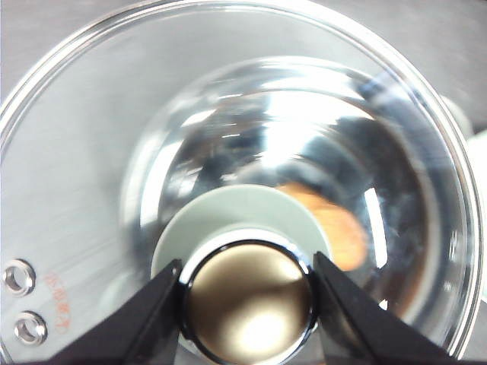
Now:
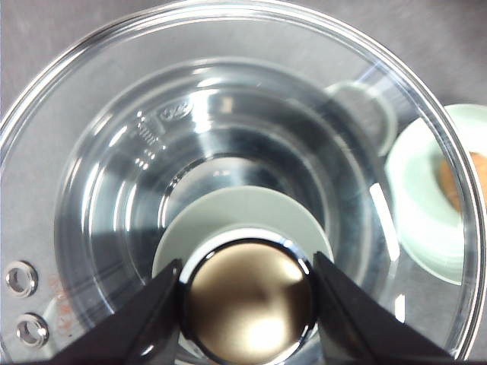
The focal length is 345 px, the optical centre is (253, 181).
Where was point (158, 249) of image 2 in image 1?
moved
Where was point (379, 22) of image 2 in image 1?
[447, 33]
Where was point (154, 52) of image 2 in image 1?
[215, 43]
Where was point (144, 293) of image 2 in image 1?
on the gripper
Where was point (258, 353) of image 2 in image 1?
moved
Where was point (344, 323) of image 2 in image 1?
on the gripper
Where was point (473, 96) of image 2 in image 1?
out of view
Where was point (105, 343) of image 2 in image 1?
on the gripper
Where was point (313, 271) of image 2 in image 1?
on the gripper
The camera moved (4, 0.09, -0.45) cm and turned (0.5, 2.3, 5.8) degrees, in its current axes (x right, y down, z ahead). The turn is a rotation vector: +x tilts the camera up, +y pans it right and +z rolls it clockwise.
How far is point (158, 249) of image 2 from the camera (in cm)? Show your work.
Same point in image 1: it moved, so can't triangulate
Depth by eye ≈ 13.0 cm
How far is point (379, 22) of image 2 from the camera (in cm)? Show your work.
Same point in image 1: (447, 33)
Lens distortion: small
With the camera's turn undone = (447, 33) rotated by (-0.5, -2.3, -5.8) degrees = (413, 22)
Shift in x = 413 - 379 = 34 px
Pixels from centre = 413 - 253 = 160 px
Depth = (focal length × move right - pixels from centre × move ahead) / shift = (345 × 4 - 160 × (-0.45)) / 34 = (1380 - (-72)) / 34 = 1452 / 34 = 42.7 cm
